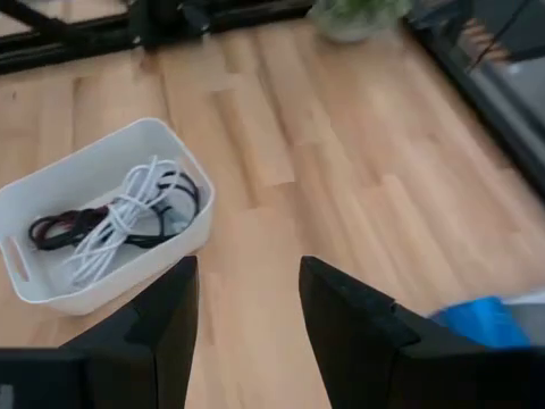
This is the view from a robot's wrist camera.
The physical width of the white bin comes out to 0.201 m.
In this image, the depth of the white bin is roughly 0.422 m.
